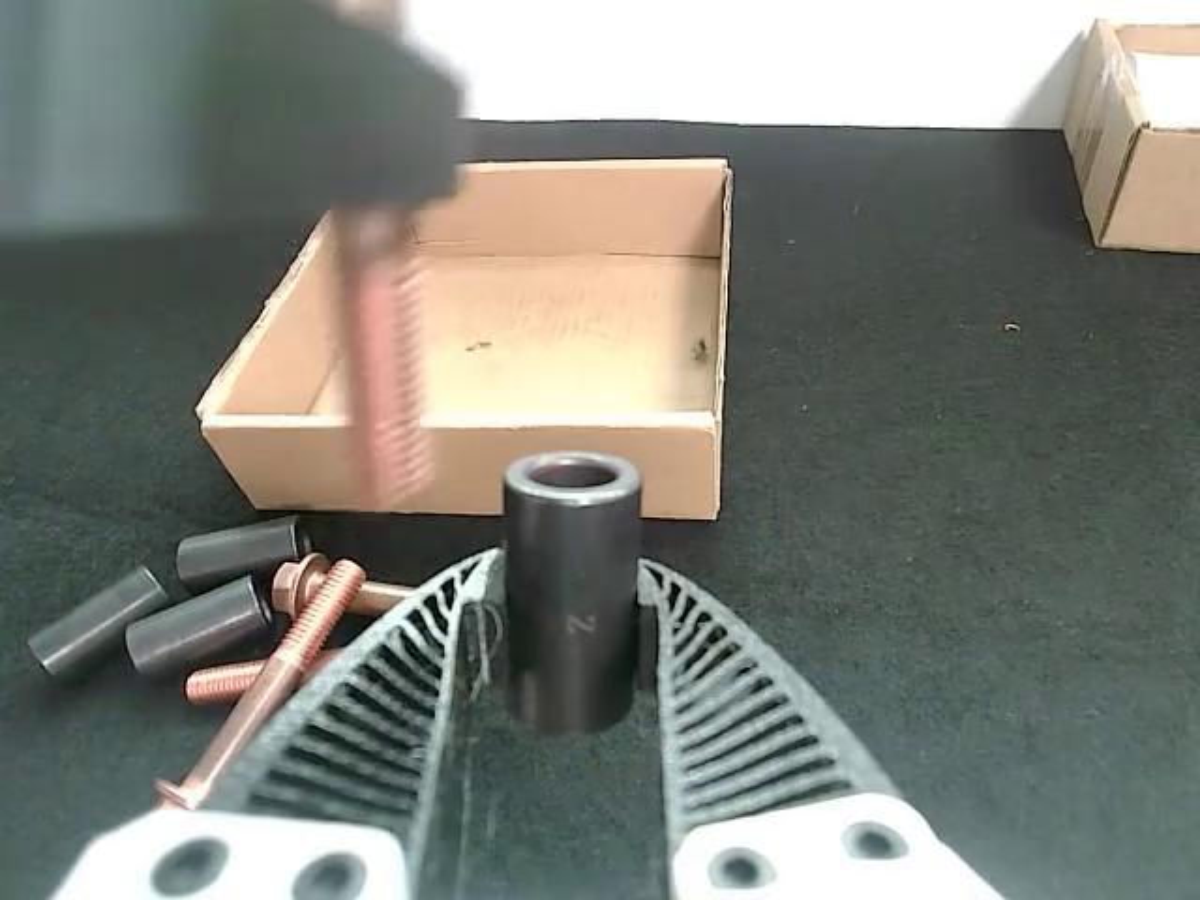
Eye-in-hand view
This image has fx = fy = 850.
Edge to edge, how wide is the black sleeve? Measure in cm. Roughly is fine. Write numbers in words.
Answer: two centimetres
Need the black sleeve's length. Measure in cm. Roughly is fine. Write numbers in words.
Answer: four centimetres
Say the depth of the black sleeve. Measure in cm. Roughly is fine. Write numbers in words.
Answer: eleven centimetres
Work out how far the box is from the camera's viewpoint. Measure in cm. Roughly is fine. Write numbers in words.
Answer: twenty-five centimetres
